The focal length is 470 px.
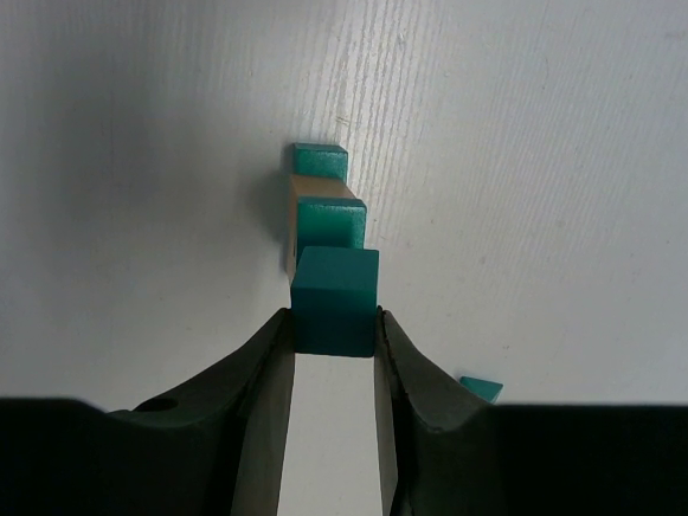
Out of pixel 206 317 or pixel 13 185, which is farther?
pixel 206 317

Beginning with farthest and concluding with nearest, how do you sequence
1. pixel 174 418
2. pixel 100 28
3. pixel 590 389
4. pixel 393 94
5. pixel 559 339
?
pixel 590 389 → pixel 559 339 → pixel 393 94 → pixel 100 28 → pixel 174 418

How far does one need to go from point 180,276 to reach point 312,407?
121 mm

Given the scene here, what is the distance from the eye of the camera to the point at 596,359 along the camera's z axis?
331mm

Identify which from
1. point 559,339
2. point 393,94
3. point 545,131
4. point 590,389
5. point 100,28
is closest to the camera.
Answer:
point 100,28

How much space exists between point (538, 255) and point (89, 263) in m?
0.26

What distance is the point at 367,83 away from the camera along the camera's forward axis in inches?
9.32

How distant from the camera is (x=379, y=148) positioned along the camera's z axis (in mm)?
250

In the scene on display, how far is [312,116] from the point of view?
0.780ft

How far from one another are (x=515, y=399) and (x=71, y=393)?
0.953 ft

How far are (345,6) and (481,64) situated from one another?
77 mm

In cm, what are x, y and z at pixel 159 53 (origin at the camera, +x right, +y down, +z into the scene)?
(-8.5, -9.4, 21.6)

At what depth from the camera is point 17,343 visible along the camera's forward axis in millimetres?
252

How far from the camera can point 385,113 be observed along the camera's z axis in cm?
24.3

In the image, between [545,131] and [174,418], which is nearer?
[174,418]

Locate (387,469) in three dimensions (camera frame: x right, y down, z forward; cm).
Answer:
(0.9, 4.4, 9.5)

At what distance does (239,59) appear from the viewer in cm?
22.3

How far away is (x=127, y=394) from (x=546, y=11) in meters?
0.32

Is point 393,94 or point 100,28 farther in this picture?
point 393,94

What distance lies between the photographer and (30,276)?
0.24 m

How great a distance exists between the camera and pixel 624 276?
30.9 centimetres

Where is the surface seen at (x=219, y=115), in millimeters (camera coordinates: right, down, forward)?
(-61, -70, 230)

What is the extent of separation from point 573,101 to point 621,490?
27.5cm
